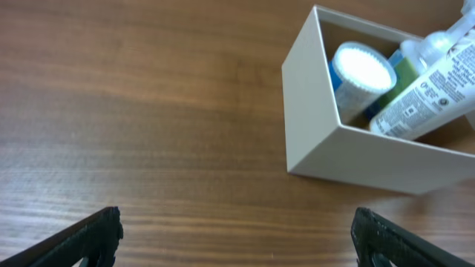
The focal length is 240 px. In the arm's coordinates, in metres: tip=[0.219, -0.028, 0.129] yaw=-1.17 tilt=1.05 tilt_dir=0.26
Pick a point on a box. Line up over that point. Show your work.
Box: at (338, 153)
Going straight down, the gripper lands at: (198, 257)
Error right in the image: about 0.120 m
Error up in the image: about 0.089 m
Image right, in the arm's axes = (cos(yaw), sin(yaw)) = (cos(-1.17), sin(-1.17)) = (0.390, -0.921)
Image up, in the arm's axes = (-sin(yaw), cos(yaw)) = (0.921, 0.390)
Move = error right * image right + error up * image up = 0.120 * (0.390, -0.921) + 0.089 * (0.921, 0.390) = (0.129, -0.076) m
New position = tip + move = (0.219, -0.028) + (0.129, -0.076) = (0.348, -0.104) m
Distance to move = sqrt(0.129^2 + (-0.076)^2) = 0.150 m
Lined up before the move (within 0.02 m)? 0.150 >= 0.02, so no
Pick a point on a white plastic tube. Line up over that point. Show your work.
White plastic tube: at (438, 99)
Going straight down, the gripper lands at: (198, 257)
Error right in the image: about 0.213 m
Error up in the image: about 0.138 m
Image right, in the arm's axes = (cos(yaw), sin(yaw)) = (cos(-1.17), sin(-1.17)) = (0.390, -0.921)
Image up, in the arm's axes = (-sin(yaw), cos(yaw)) = (0.921, 0.390)
Move = error right * image right + error up * image up = 0.213 * (0.390, -0.921) + 0.138 * (0.921, 0.390) = (0.210, -0.142) m
New position = tip + move = (0.219, -0.028) + (0.210, -0.142) = (0.429, -0.170) m
Distance to move = sqrt(0.210^2 + (-0.142)^2) = 0.254 m
Lined up before the move (within 0.02 m)? 0.254 >= 0.02, so no
